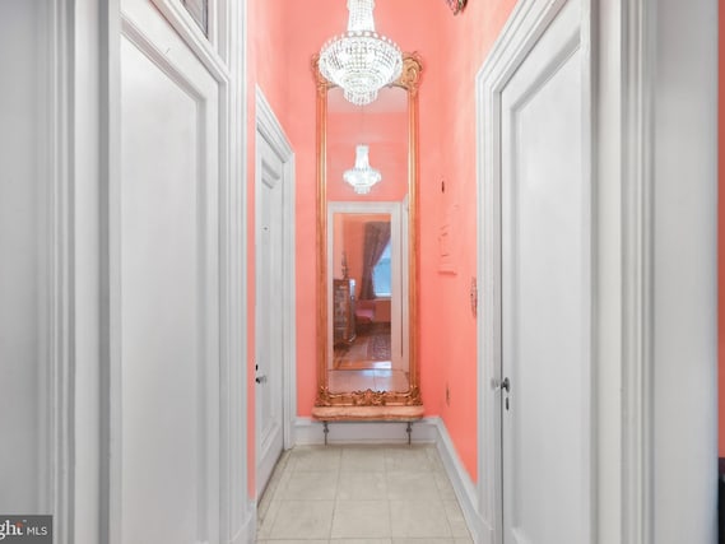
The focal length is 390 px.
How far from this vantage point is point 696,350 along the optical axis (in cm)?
65

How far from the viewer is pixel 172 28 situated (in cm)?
116

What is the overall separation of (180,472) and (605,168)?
4.72 feet

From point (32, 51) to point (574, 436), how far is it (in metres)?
1.46

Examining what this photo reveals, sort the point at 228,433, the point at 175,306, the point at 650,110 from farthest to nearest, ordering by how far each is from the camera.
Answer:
the point at 228,433 → the point at 175,306 → the point at 650,110

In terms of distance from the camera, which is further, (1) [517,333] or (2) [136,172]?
(1) [517,333]

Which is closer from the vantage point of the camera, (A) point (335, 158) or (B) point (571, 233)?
(B) point (571, 233)

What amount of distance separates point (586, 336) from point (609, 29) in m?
0.57

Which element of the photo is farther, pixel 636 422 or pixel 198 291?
pixel 198 291

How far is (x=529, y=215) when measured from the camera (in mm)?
1433

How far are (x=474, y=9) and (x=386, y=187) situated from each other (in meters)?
1.26

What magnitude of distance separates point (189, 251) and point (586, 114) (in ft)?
3.91

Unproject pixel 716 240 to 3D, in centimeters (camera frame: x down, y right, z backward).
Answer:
(-5, 61, -66)

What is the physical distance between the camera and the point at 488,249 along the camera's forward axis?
1703 mm

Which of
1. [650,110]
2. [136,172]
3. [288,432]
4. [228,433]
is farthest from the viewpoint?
[288,432]

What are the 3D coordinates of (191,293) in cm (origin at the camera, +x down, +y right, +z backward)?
(7, -58, -135)

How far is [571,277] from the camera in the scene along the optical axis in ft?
3.68

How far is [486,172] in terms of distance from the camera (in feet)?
5.68

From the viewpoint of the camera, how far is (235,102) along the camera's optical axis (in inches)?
64.3

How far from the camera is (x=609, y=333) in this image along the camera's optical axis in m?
0.72

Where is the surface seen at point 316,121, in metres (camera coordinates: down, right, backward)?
(-1.12, -0.34, -2.96)

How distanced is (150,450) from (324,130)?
243 centimetres

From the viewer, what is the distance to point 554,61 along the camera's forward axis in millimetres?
1161
